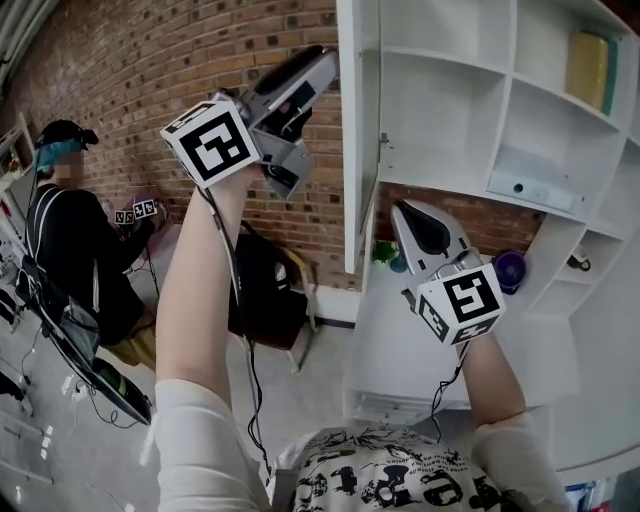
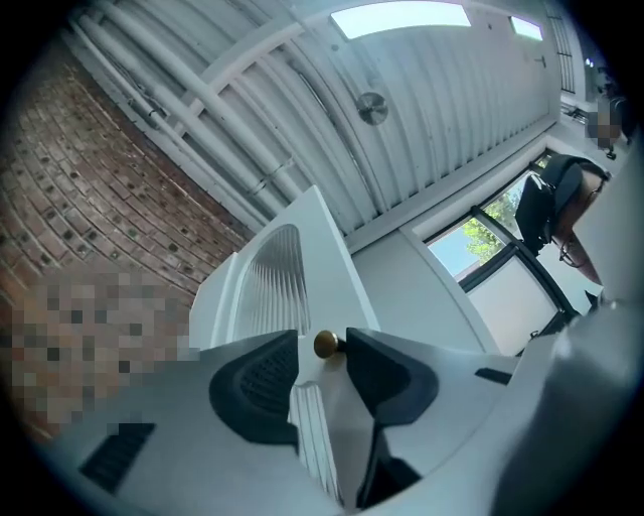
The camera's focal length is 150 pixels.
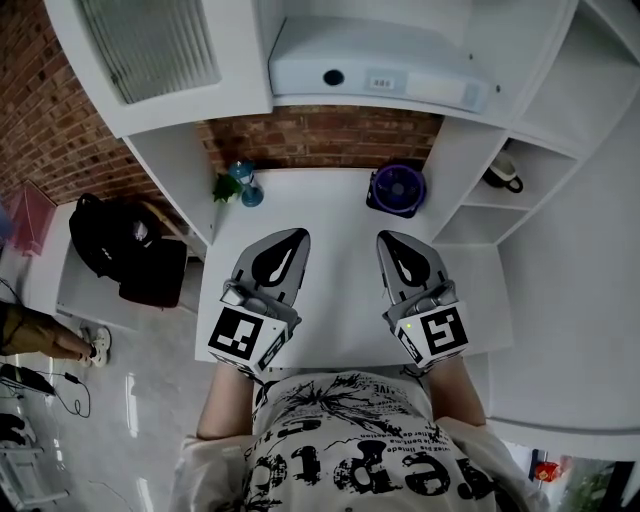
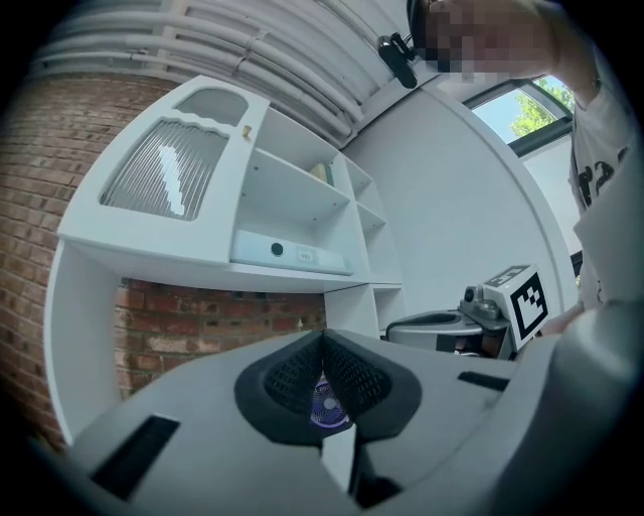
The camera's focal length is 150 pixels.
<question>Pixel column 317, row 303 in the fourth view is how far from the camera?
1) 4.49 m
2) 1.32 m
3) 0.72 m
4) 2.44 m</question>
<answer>3)</answer>
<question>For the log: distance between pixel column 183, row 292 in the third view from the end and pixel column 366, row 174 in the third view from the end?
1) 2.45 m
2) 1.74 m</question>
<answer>2)</answer>
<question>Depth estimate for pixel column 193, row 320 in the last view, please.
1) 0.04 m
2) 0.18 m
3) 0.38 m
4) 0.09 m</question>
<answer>3)</answer>
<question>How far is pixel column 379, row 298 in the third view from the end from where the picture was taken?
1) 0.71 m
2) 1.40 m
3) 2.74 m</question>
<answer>2)</answer>
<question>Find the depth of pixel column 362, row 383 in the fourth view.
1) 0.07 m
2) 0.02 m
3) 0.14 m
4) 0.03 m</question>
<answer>1)</answer>
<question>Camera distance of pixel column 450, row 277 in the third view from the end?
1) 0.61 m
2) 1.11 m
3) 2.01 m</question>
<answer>2)</answer>
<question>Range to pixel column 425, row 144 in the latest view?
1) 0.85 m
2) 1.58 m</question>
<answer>1)</answer>
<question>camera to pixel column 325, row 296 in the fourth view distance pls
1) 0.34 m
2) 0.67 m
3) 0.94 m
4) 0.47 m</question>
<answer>2)</answer>
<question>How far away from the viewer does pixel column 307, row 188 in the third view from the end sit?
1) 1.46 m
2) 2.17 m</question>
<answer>1)</answer>
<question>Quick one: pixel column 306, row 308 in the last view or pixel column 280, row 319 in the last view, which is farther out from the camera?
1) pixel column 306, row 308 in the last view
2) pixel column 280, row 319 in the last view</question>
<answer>1)</answer>
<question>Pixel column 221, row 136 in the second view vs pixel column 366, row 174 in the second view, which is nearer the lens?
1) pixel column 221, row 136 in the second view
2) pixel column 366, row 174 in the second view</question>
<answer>1)</answer>
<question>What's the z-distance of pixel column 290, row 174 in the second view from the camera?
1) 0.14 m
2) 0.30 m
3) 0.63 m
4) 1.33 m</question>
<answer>4)</answer>
